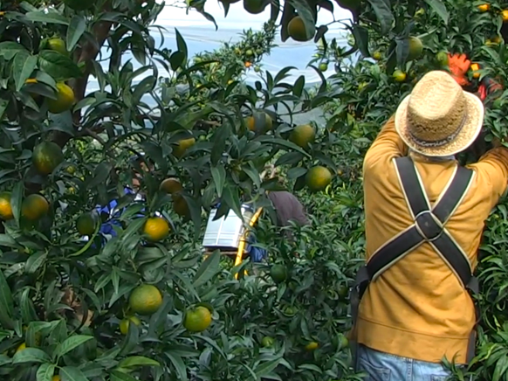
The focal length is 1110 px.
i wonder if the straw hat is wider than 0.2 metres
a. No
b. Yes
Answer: b.
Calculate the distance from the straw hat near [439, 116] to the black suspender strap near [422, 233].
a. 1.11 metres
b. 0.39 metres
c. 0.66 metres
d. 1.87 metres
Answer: b.
